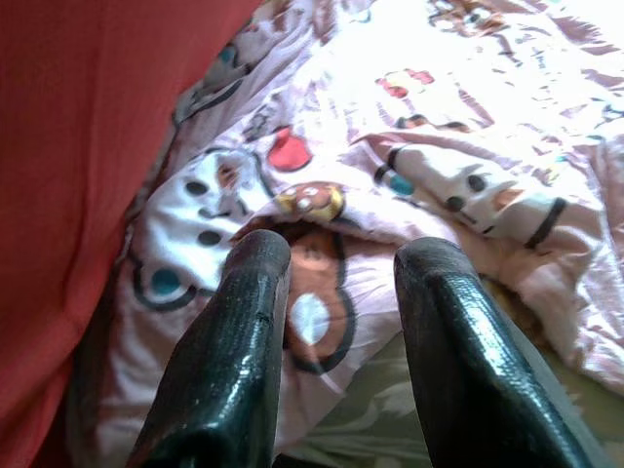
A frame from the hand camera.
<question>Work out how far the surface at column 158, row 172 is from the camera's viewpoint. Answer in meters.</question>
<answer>Its depth is about 0.518 meters.</answer>
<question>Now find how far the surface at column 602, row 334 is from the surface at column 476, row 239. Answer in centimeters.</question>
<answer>Approximately 14.7 centimeters.</answer>
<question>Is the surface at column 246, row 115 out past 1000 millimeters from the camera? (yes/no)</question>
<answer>No.</answer>
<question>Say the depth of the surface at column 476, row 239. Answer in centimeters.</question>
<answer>40.1 centimeters from the camera.</answer>
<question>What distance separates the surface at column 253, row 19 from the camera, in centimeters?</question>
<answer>It's 71.5 centimeters away.</answer>
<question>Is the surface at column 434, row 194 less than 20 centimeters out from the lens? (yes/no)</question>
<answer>No.</answer>
